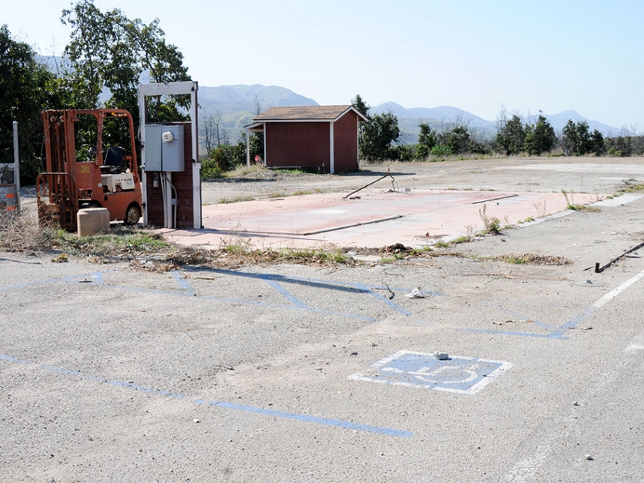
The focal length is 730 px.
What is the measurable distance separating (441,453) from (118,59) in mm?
34499

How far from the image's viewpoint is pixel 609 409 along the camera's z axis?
4994 millimetres

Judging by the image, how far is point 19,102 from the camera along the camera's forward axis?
1255 inches

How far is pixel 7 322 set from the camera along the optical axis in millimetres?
7718

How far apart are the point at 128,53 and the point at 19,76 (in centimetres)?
563

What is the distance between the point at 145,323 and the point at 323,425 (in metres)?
3.42

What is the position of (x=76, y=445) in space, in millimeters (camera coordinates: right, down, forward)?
(-1524, 1266, 4546)

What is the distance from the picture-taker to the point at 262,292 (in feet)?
30.4

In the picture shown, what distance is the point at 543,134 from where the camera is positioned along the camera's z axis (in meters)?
63.6

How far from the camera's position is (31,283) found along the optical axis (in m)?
9.83

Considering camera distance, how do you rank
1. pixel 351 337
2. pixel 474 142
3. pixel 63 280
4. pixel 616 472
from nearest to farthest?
pixel 616 472
pixel 351 337
pixel 63 280
pixel 474 142

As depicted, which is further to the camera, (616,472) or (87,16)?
(87,16)

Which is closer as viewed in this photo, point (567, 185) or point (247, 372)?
point (247, 372)

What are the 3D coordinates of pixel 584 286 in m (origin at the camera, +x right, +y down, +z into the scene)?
(3.45, 0.59, 9.49)

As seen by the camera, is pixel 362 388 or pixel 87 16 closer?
pixel 362 388

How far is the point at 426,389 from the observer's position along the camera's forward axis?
18.1 ft

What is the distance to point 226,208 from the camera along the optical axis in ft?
69.8

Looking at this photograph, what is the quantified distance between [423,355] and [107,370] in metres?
2.71

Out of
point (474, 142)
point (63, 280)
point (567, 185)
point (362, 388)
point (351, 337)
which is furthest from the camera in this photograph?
point (474, 142)

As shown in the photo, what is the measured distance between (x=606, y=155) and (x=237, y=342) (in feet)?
203

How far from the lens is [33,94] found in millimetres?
32757

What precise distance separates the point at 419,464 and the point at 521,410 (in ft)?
3.82

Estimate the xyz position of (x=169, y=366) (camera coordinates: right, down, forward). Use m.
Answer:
(-1.29, 1.06, 6.18)
